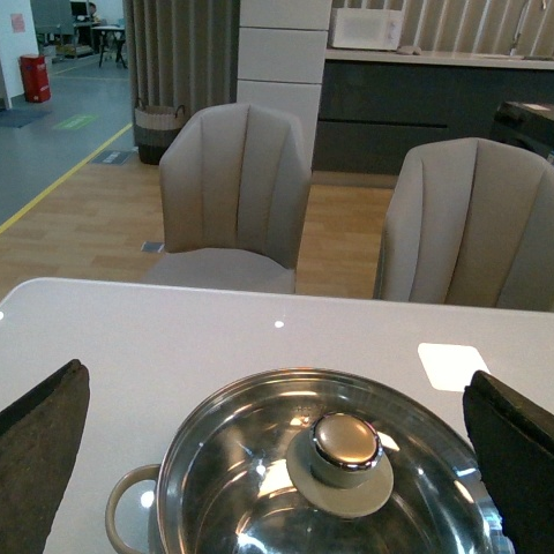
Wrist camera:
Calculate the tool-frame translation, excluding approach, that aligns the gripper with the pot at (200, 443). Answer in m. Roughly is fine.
left by 0.03 m / down by 0.22 m
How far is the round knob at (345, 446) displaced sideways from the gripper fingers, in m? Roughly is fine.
right by 0.06 m
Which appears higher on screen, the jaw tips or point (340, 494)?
the jaw tips
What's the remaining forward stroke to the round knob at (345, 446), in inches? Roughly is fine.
5 in
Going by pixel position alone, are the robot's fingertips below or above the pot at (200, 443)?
above
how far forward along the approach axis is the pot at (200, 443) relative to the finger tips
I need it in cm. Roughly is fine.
17 cm
